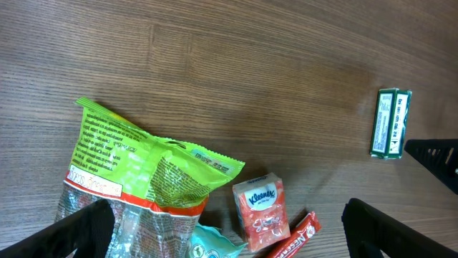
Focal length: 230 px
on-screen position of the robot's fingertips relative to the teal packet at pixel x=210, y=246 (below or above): Above
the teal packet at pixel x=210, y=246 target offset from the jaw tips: Left 2 cm, down 13 cm and forward 9 cm
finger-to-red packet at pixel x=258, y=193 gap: 15 cm
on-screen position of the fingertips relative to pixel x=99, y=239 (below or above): Above
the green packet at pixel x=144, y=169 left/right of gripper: Left
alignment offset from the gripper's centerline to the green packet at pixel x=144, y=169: Left 7 cm and down 4 cm
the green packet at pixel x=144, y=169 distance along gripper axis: 8 cm
